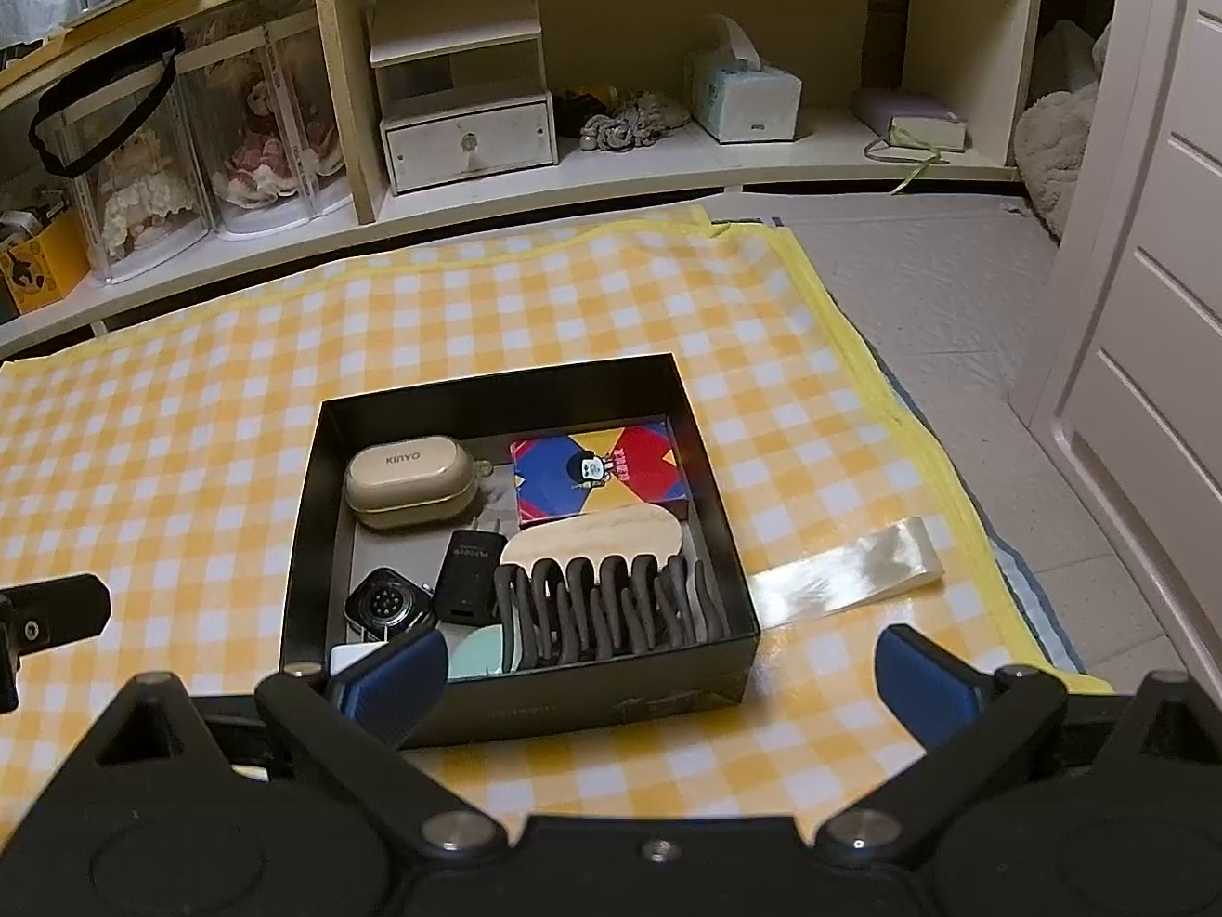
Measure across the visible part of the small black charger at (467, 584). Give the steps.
True span ≈ 5.0 cm
Edges: (464, 627), (473, 529)
Span in pixels = √((473 - 464)² + (627 - 529)²) = 98 px
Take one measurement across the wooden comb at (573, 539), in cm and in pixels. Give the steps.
True span ≈ 8.9 cm
Edges: (506, 546), (681, 529)
Span in pixels = √((681 - 506)² + (546 - 529)²) = 176 px
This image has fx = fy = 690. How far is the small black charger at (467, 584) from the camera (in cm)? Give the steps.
Distance = focal length · true span / span in pixels = 690 · 5.0 / 98 = 35.2 cm
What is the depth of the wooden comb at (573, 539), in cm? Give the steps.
Distance = focal length · true span / span in pixels = 690 · 8.9 / 176 = 34.9 cm
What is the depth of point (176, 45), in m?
0.496
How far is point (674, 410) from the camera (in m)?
0.376
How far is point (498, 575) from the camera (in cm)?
30.7
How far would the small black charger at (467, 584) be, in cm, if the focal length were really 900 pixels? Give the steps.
Distance = focal length · true span / span in pixels = 900 · 5.0 / 98 = 45.9 cm
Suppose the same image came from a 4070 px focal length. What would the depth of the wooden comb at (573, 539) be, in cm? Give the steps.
Distance = focal length · true span / span in pixels = 4070 · 8.9 / 176 = 205.8 cm
